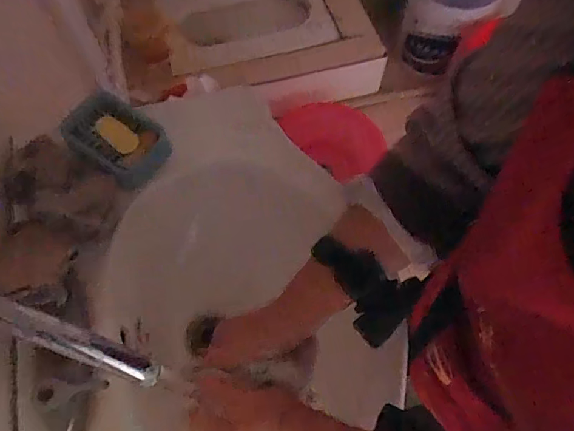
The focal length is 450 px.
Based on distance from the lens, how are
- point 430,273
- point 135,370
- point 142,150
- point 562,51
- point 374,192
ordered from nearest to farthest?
point 562,51
point 135,370
point 374,192
point 430,273
point 142,150

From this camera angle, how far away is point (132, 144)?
57.3 centimetres

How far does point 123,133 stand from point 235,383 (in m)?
0.361

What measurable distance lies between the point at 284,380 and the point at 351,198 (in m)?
0.161

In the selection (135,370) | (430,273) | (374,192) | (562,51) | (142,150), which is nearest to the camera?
(562,51)

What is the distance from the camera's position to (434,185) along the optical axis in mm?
360

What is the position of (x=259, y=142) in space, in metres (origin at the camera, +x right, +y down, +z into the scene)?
(-0.036, -0.098, 0.609)

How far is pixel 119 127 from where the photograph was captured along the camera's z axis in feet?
1.897

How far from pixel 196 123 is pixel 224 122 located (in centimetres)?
3.7

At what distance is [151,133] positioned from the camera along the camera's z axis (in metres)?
0.579

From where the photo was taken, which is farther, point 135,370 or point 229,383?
point 229,383

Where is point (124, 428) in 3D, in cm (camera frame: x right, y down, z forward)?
(-16.1, 21.1, 44.6)

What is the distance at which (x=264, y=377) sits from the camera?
36.9cm

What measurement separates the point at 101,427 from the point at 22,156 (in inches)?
12.78

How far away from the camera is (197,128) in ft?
1.939

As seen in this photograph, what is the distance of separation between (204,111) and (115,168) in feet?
0.451

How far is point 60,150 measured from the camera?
55.6cm

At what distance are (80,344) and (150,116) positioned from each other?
39.0 centimetres

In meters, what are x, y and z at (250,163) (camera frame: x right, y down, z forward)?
(-0.049, -0.069, 0.600)

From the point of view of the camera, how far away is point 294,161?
0.609 m

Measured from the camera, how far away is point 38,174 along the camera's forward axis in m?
0.533

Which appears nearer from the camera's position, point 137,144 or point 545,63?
point 545,63

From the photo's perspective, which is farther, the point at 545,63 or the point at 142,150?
the point at 142,150
